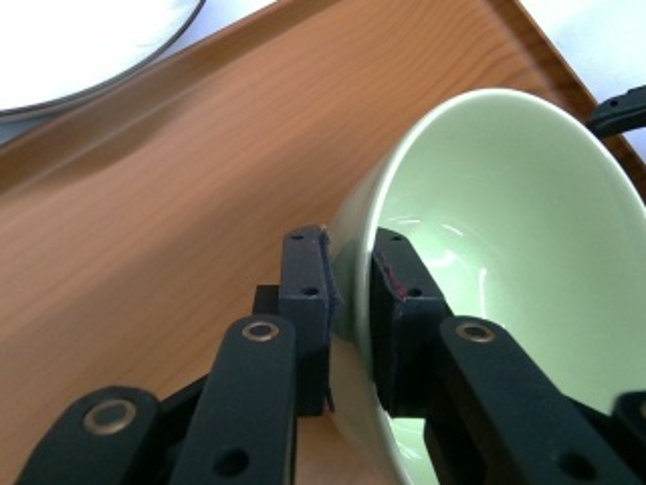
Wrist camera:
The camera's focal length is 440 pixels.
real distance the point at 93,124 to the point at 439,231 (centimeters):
13.2
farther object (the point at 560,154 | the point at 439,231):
point at 439,231
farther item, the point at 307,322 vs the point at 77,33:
point at 77,33
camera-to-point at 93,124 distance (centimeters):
14.1
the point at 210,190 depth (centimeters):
15.8
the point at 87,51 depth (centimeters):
14.6
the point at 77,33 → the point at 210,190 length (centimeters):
7.1
